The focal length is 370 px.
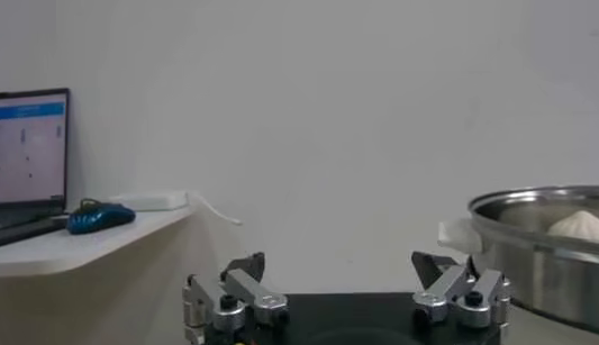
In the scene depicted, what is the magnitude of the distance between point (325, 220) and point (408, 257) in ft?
0.57

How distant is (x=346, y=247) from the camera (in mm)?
708

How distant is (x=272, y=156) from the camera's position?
2.340 ft

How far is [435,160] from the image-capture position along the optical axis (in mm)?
672

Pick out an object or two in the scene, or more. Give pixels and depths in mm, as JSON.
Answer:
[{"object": "steamer", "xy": [587, 254], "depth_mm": 266}, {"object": "bun", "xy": [583, 226], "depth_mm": 413}]

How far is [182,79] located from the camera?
727 mm

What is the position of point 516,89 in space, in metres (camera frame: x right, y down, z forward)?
(0.392, -0.150, 0.642)

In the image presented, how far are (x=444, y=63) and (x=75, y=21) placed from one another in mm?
720

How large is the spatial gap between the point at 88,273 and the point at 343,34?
70.1cm

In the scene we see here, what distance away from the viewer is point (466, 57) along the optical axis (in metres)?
0.65

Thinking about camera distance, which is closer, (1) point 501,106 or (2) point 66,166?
(1) point 501,106

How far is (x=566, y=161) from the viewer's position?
2.098 feet

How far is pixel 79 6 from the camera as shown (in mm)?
747

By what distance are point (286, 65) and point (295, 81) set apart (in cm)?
3.4

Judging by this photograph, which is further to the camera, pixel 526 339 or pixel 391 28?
pixel 391 28

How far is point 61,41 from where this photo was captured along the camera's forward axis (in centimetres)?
75.7

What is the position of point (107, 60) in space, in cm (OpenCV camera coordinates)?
(-37.9, -22.2, 74.6)
